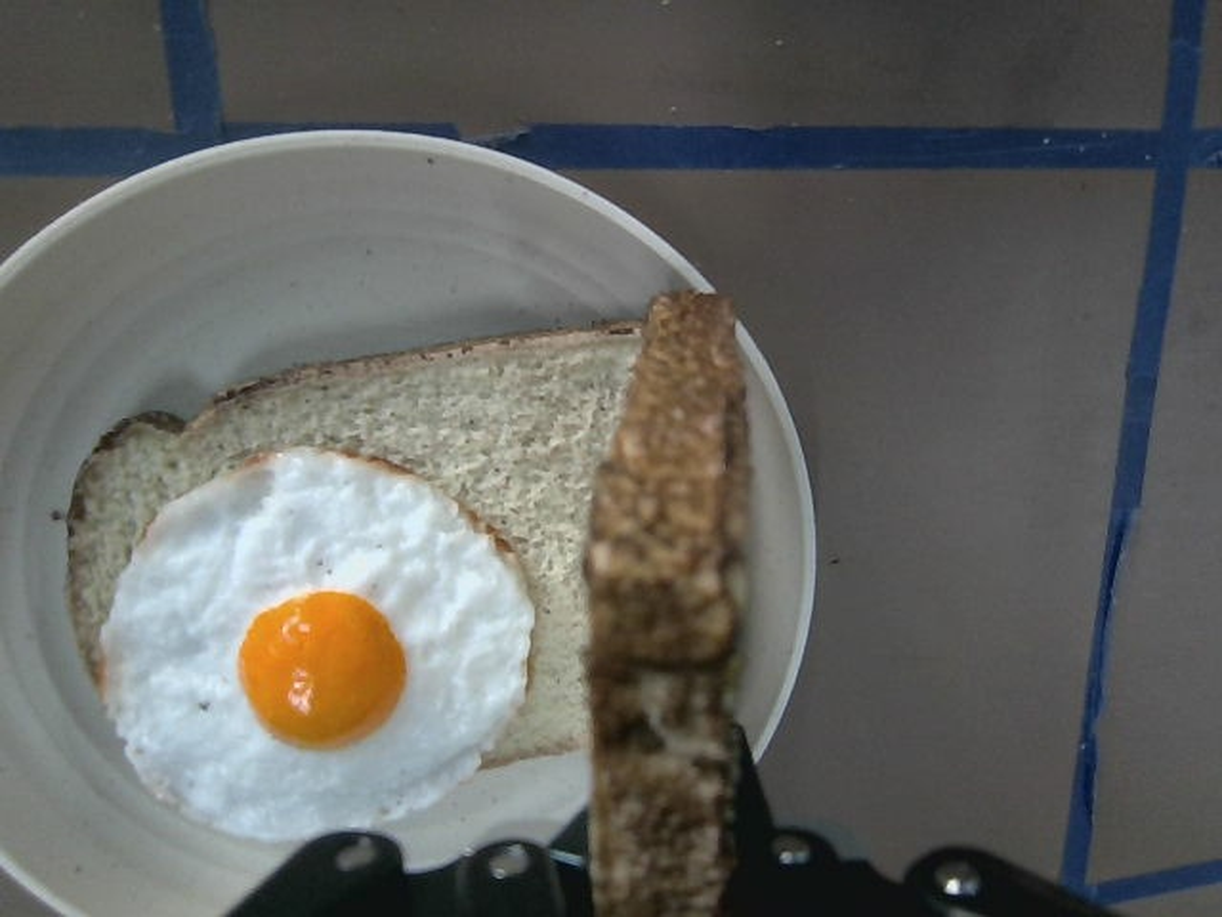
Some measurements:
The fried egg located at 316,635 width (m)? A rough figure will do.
0.09

